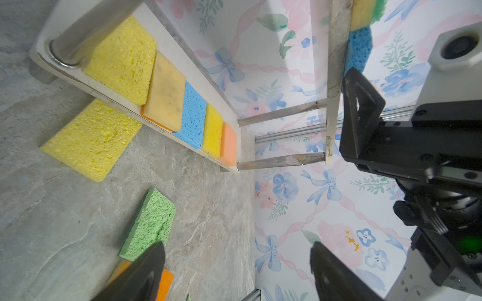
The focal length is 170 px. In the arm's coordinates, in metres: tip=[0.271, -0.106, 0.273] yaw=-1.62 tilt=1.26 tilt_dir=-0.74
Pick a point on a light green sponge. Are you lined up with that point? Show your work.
Light green sponge: at (153, 223)
Where the gripper would land if lowered straight down: (39, 237)
Offset right in the picture ≈ 0.136 m
Offset up in the picture ≈ 0.014 m
Picture right, in the arm's axes = (cos(yaw), sin(yaw)) = (cos(-1.62), sin(-1.62)) = (-0.049, -0.999)
Picture up, in the arm's axes = (-sin(yaw), cos(yaw)) = (0.999, -0.049)
Move = offset right * picture right + offset up * picture up = 0.136 * (-0.049, -0.999) + 0.014 * (0.999, -0.049) = (0.007, -0.137) m
Target = tip + move = (0.271, -0.106) + (0.007, -0.137) = (0.278, -0.243) m
Length of the move = sqrt(0.007^2 + (-0.137)^2) = 0.137 m
Lined up (within 0.02 m)? 0.137 >= 0.02, so no
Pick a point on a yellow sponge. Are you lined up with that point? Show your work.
Yellow sponge: at (89, 144)
Where the gripper would land if lowered straight down: (39, 237)
Offset right in the picture ≈ 0.014 m
Offset up in the picture ≈ 0.115 m
Picture right, in the arm's axes = (cos(yaw), sin(yaw)) = (cos(-1.62), sin(-1.62)) = (-0.049, -0.999)
Picture up, in the arm's axes = (-sin(yaw), cos(yaw)) = (0.999, -0.049)
Move = offset right * picture right + offset up * picture up = 0.014 * (-0.049, -0.999) + 0.115 * (0.999, -0.049) = (0.114, -0.020) m
Target = tip + move = (0.271, -0.106) + (0.114, -0.020) = (0.385, -0.126) m
Length of the move = sqrt(0.114^2 + (-0.020)^2) = 0.116 m
Lined up (within 0.02 m)? 0.116 >= 0.02, so no
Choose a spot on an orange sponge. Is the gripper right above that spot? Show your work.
Orange sponge: at (226, 159)
Where the gripper would land if lowered straight down: (39, 237)
Offset right in the picture ≈ 0.283 m
Offset up in the picture ≈ 0.163 m
Picture right, in the arm's axes = (cos(yaw), sin(yaw)) = (cos(-1.62), sin(-1.62)) = (-0.049, -0.999)
Picture up, in the arm's axes = (-sin(yaw), cos(yaw)) = (0.999, -0.049)
Move = offset right * picture right + offset up * picture up = 0.283 * (-0.049, -0.999) + 0.163 * (0.999, -0.049) = (0.149, -0.291) m
Target = tip + move = (0.271, -0.106) + (0.149, -0.291) = (0.420, -0.397) m
Length of the move = sqrt(0.149^2 + (-0.291)^2) = 0.327 m
Lined up (within 0.02 m)? 0.327 >= 0.02, so no
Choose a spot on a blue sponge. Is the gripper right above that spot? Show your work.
Blue sponge: at (360, 42)
Where the gripper would land if lowered straight down: (39, 237)
Offset right in the picture ≈ 0.043 m
Offset up in the picture ≈ 0.146 m
Picture right, in the arm's axes = (cos(yaw), sin(yaw)) = (cos(-1.62), sin(-1.62)) = (-0.049, -0.999)
Picture up, in the arm's axes = (-sin(yaw), cos(yaw)) = (0.999, -0.049)
Move = offset right * picture right + offset up * picture up = 0.043 * (-0.049, -0.999) + 0.146 * (0.999, -0.049) = (0.144, -0.050) m
Target = tip + move = (0.271, -0.106) + (0.144, -0.050) = (0.415, -0.156) m
Length of the move = sqrt(0.144^2 + (-0.050)^2) = 0.152 m
Lined up (within 0.02 m)? 0.152 >= 0.02, so no
